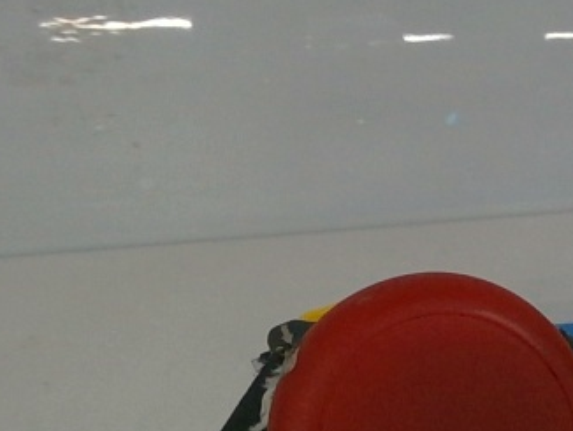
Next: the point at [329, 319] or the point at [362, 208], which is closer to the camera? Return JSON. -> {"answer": "point at [329, 319]"}
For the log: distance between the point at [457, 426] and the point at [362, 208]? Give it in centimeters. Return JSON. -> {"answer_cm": 47.0}
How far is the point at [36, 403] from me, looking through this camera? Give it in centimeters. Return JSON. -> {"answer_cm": 42.7}
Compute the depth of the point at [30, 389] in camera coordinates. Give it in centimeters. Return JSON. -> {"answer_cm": 43.4}
